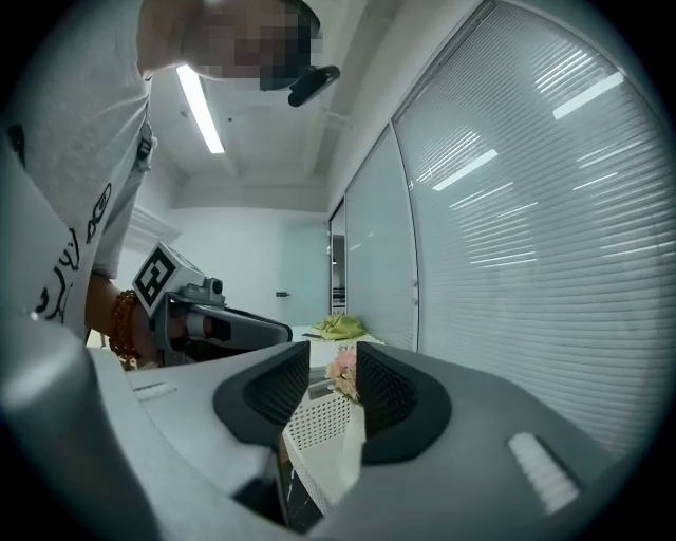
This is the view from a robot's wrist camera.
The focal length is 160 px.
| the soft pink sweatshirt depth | Soft pink sweatshirt not found. |
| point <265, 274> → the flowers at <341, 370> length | 2.5 meters. |
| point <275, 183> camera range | 2.7 meters. |
